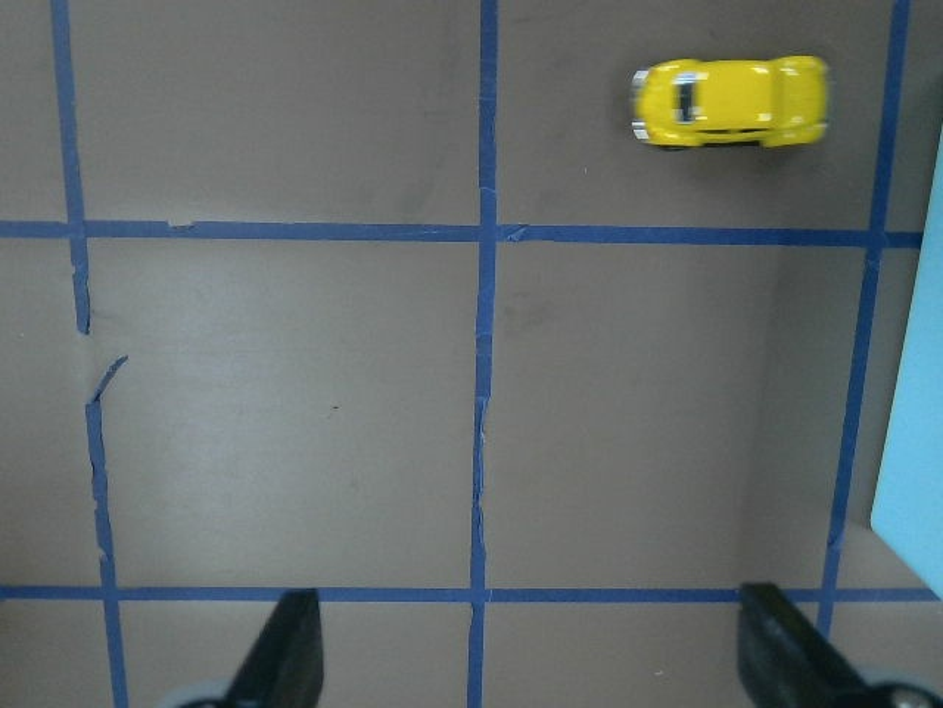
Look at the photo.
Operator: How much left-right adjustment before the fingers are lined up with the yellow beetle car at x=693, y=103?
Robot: 0.107 meters right, approximately.
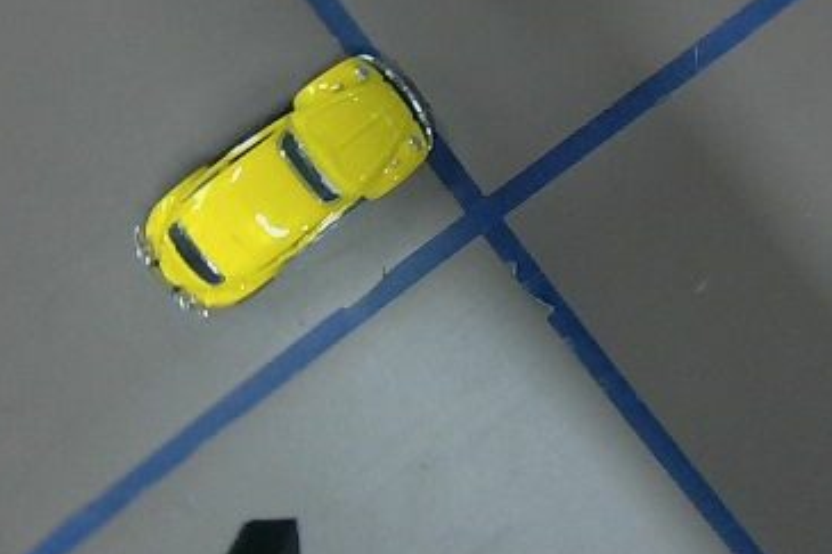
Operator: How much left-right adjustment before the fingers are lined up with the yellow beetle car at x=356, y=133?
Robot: 0.072 meters left, approximately.
